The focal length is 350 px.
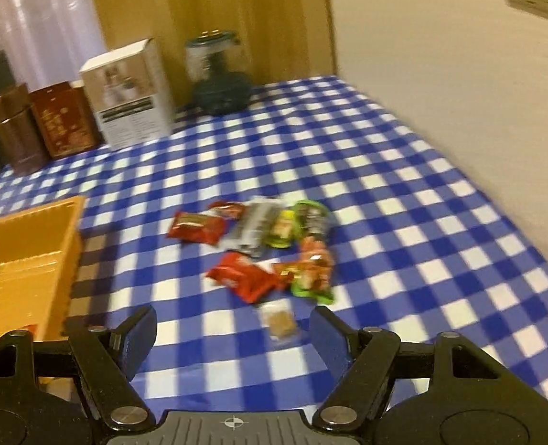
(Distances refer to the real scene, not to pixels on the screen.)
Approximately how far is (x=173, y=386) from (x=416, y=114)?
1.733 feet

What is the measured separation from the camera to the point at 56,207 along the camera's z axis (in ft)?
1.367

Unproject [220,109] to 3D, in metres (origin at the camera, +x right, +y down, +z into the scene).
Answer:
(-0.104, -0.229, 0.692)

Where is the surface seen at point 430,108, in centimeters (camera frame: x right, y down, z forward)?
(24.6, -17.5, 49.8)

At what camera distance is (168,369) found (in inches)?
11.42

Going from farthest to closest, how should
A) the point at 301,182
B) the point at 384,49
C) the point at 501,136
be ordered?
the point at 384,49, the point at 301,182, the point at 501,136

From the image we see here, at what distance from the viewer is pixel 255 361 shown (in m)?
0.290

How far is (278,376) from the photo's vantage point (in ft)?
0.903

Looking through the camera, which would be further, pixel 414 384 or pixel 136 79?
pixel 136 79

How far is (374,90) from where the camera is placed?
669mm

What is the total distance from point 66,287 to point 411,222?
404 millimetres

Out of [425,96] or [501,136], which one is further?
[425,96]

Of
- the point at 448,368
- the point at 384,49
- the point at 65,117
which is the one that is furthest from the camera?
the point at 65,117

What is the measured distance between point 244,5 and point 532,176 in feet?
2.122

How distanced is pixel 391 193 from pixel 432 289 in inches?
6.23

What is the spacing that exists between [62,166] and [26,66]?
3.629ft

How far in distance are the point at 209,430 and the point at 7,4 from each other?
184.0 centimetres

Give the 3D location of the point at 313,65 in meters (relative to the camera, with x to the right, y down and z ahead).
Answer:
(0.101, -0.376, 0.798)

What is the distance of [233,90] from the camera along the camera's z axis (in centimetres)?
67.3

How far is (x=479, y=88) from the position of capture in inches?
14.72

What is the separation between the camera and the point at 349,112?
638mm

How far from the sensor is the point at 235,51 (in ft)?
2.095

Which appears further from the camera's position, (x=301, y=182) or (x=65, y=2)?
(x=65, y=2)
